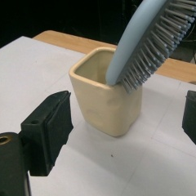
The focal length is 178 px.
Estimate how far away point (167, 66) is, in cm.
42.0
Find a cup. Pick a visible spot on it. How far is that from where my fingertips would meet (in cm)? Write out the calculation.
Where the fingertips would meet: pixel (127, 111), depth ≈ 11.2 cm
Cup: pixel (110, 101), depth ≈ 21.5 cm
Ahead = object depth − fingertip depth = 21.5 − 11.2 = 10.3 cm
Right of the fingertips ≈ -1.2 cm
Down from the fingertips ≈ -0.5 cm
Straight-line distance = √(ahead² + right² + down²) = √(10.3² + (-1.2)² + (-0.5)²) = 10.4 cm
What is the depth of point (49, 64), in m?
0.446
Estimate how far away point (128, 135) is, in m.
0.280
